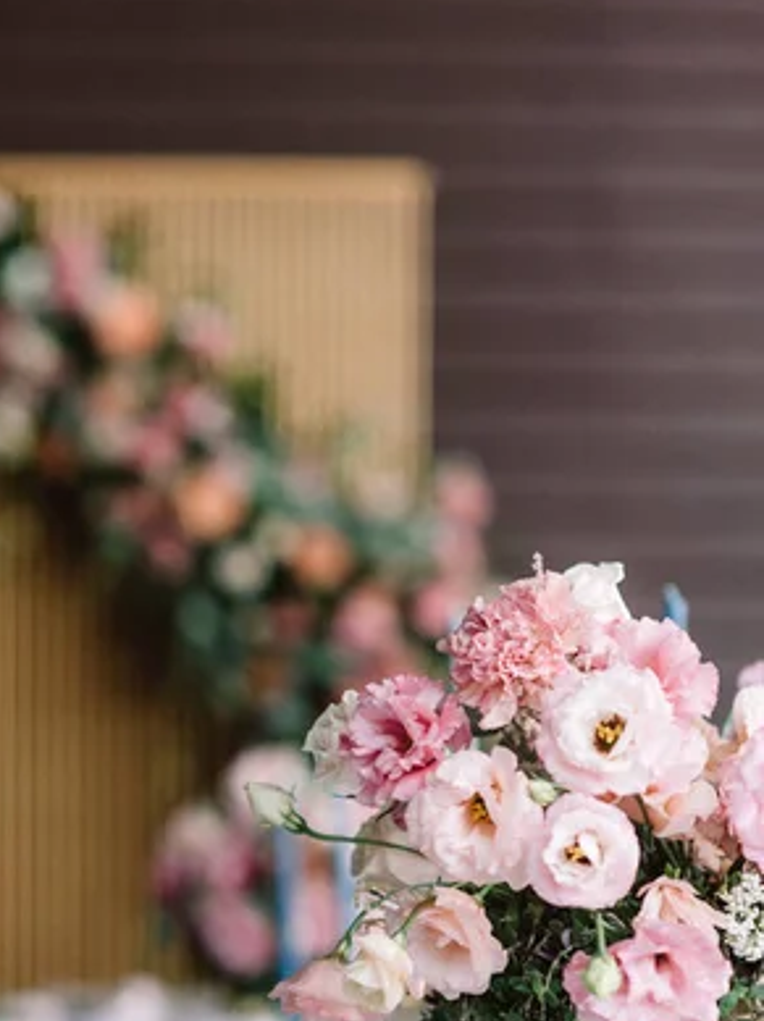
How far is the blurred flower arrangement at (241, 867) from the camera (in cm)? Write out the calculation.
Edges: (223, 771), (332, 944)
Physical size ~ 23.4 cm
Size in pixels = sqrt((332 - 223)**2 + (944 - 771)**2) = 204 px
Focal length ~ 3850 px
Distance = focal length * physical size / size in pixels = 3850 * 23.4 / 204 = 441.6 cm
